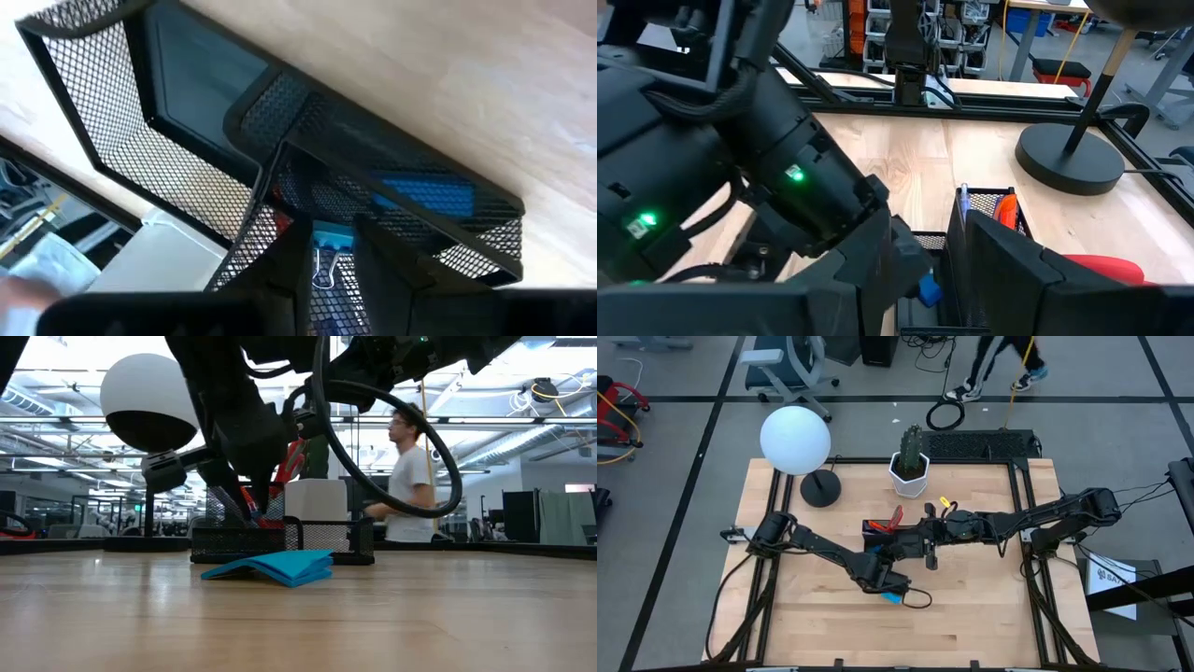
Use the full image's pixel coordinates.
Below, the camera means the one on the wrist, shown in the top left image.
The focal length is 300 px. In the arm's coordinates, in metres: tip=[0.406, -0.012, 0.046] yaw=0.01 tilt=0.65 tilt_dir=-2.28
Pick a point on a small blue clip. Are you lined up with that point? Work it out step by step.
Small blue clip: pixel (330, 245)
Where the gripper would land if lowered vertically: (328, 223)
Error right in the picture ≈ 0.004 m
Error up in the picture ≈ -0.001 m
Picture right, in the arm's axes = (cos(yaw), sin(yaw)) = (cos(0.01), sin(0.01)) = (1.000, 0.010)
Picture up, in the arm's axes = (-sin(yaw), cos(yaw)) = (-0.010, 1.000)
Move = error right * picture right + error up * picture up = 0.004 * (1.000, 0.010) + (-0.001) * (-0.010, 1.000) = (0.004, -0.001) m
Goal = tip + move = (0.406, -0.012) + (0.004, -0.001) = (0.410, -0.013) m
Length of the move = sqrt(0.004^2 + (-0.001)^2) = 0.004 m
Lined up (within 0.02 m)? 0.004 < 0.02, so yes
